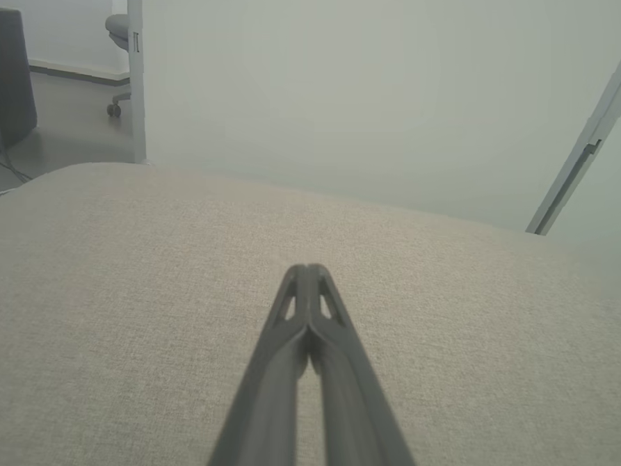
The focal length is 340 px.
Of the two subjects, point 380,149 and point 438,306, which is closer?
point 438,306

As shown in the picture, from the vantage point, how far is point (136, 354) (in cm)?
20.9

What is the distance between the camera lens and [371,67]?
711 millimetres

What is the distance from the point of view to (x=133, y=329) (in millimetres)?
223

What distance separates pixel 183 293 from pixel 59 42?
9.922 ft

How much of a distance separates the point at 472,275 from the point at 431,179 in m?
0.51

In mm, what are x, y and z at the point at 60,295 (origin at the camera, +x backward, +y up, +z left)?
(-238, -45, 178)

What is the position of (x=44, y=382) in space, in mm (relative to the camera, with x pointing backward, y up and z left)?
(-184, -84, 150)

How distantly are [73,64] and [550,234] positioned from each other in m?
3.06

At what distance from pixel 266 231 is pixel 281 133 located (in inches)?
19.03

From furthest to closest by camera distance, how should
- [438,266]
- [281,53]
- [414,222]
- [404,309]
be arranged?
[281,53]
[414,222]
[438,266]
[404,309]

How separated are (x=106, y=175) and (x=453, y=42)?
2.195ft

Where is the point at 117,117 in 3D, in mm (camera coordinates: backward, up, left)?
(-2002, 672, 1117)

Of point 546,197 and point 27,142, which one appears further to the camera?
point 27,142

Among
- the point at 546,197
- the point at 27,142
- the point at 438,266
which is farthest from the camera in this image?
the point at 27,142

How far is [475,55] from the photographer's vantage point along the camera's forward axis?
689 mm

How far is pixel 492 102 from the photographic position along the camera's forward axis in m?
0.73

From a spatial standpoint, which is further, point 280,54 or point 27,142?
point 27,142

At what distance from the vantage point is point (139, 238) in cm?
31.2

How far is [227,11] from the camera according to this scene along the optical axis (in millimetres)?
678

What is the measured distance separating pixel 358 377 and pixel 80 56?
3.14 meters

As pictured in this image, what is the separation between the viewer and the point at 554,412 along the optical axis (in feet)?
0.74

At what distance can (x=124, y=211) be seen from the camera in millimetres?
353
